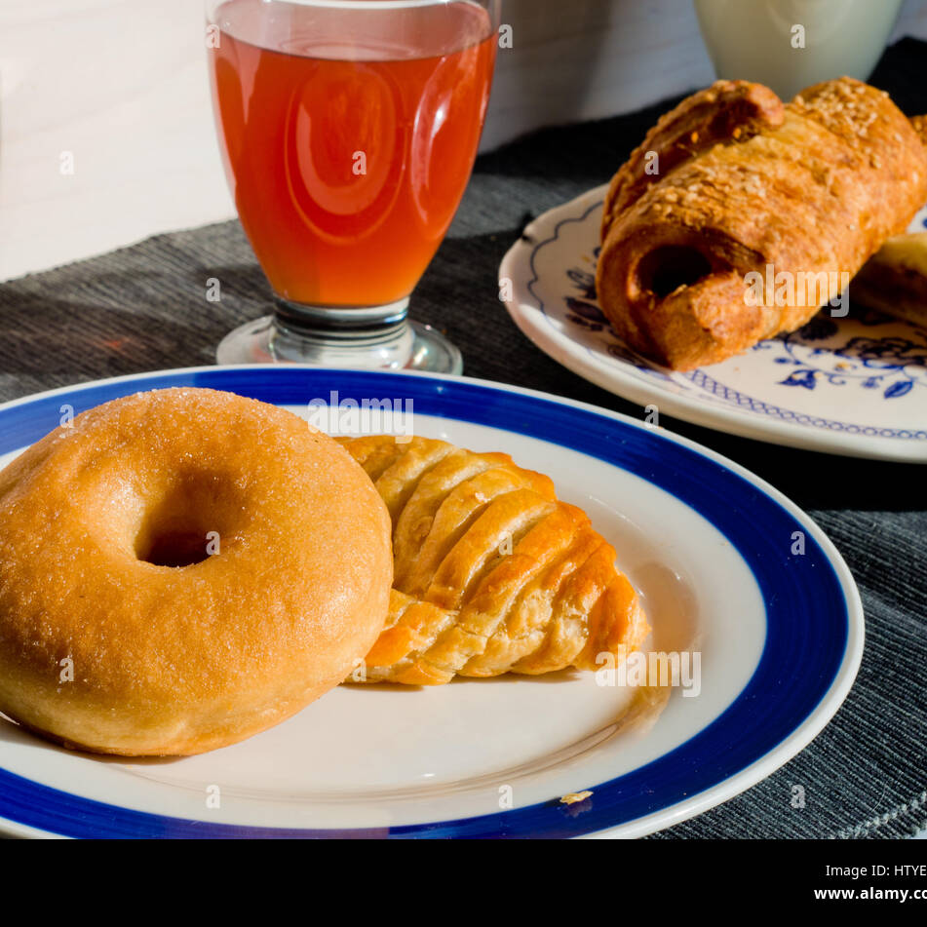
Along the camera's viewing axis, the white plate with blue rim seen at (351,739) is 38.4 cm out.
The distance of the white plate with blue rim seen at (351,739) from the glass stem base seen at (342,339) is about 17.9 cm.
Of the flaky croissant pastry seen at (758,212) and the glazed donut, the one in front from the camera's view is the glazed donut.
